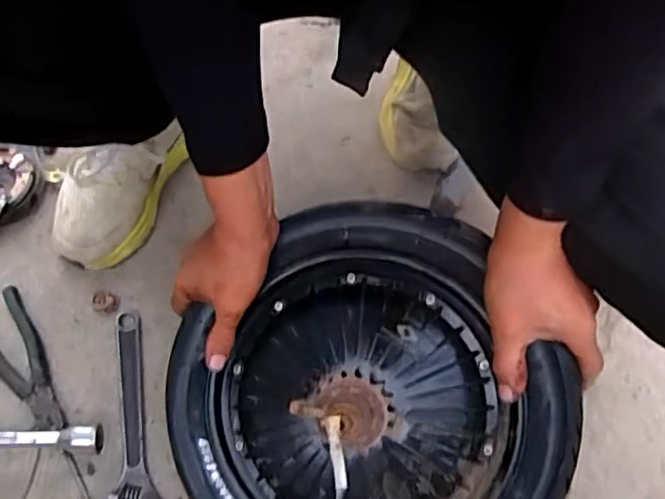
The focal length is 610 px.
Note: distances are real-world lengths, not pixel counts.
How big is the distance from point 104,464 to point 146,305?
173mm

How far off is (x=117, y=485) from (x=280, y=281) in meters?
0.256

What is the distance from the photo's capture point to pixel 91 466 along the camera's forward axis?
56.3 cm

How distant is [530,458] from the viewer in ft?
1.594

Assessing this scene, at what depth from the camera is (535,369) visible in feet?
1.635

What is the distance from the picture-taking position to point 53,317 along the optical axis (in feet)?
2.071

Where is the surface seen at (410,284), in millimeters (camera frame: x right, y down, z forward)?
(62, 31, 516)

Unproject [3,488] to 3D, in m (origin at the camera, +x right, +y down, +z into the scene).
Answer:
(-0.321, 0.232, 0.543)

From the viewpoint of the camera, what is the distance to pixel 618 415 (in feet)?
2.163

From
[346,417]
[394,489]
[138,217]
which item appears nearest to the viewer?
[346,417]

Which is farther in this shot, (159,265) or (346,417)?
(159,265)

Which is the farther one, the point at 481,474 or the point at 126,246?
the point at 126,246

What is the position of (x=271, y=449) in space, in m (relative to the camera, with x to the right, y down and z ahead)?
(-0.054, 0.173, 0.510)

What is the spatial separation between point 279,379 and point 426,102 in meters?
0.390

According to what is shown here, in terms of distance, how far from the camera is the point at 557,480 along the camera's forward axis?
481 millimetres

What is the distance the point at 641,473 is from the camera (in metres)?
0.636

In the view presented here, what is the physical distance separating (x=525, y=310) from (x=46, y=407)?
0.455 meters

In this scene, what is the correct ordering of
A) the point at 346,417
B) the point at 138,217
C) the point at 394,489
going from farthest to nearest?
the point at 138,217 → the point at 394,489 → the point at 346,417

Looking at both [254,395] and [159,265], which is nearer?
[254,395]

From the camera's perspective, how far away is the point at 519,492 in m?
0.483

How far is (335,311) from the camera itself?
1.703ft

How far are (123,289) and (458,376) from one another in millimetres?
371

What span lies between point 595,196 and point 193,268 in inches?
12.13
